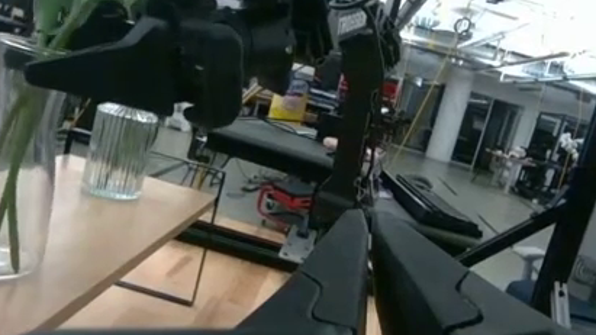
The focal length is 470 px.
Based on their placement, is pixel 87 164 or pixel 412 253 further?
pixel 87 164

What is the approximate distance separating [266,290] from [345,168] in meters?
0.224

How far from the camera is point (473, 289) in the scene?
0.219 feet

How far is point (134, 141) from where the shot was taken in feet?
1.628

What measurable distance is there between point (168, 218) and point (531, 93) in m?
4.195

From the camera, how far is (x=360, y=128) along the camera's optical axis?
0.723 meters

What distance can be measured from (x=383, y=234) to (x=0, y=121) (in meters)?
0.281

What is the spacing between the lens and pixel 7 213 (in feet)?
0.987

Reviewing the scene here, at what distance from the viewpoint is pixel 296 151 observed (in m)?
1.150

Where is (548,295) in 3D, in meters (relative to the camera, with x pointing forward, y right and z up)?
(0.751, 0.412, -0.210)

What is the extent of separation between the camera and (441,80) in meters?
4.211

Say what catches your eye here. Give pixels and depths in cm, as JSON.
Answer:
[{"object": "smooth jar", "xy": [0, 174], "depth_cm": 29.4}]

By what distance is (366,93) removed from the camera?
698 mm

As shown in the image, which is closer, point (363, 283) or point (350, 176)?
point (363, 283)

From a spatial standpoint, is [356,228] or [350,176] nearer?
[356,228]

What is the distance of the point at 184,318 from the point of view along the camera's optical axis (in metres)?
0.589

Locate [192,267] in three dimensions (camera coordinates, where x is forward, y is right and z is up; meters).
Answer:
(0.722, -0.157, -0.150)

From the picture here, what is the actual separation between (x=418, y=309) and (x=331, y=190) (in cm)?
71.6
